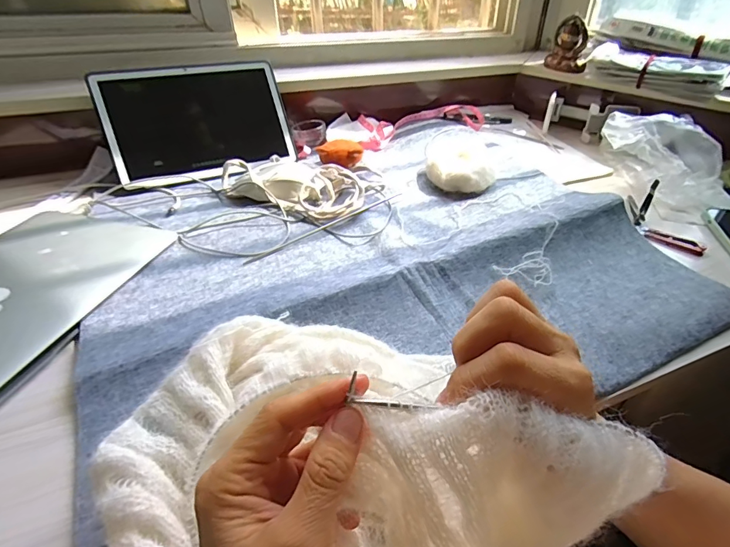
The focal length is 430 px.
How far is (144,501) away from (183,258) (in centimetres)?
29.9

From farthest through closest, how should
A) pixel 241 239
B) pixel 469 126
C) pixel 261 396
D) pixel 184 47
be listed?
pixel 469 126, pixel 184 47, pixel 241 239, pixel 261 396

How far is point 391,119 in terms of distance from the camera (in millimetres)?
799

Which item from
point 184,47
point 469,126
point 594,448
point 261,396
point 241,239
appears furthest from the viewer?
point 469,126

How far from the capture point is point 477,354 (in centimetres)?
19.1

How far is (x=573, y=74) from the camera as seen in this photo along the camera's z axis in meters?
0.763

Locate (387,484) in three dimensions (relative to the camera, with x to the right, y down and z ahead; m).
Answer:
(0.011, 0.095, 0.194)

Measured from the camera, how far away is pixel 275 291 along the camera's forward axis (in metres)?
0.440

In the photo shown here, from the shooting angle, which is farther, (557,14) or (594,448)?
(557,14)

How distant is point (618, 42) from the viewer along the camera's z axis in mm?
765

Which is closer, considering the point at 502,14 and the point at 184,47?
the point at 184,47

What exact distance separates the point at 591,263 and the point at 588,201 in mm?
96

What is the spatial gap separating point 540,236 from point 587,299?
9.3 cm

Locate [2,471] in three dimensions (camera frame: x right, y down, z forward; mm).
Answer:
(-248, 137, 328)

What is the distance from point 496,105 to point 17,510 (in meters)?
0.921

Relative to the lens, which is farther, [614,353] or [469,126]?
[469,126]

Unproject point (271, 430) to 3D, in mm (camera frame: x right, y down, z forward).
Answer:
(-38, 66, 188)

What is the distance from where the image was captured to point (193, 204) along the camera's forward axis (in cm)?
60.4

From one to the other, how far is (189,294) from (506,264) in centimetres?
33.5

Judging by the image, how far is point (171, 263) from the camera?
49.6 cm

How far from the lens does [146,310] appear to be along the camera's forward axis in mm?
440

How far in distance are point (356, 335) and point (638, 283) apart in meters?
0.332

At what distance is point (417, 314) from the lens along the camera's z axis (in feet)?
1.386
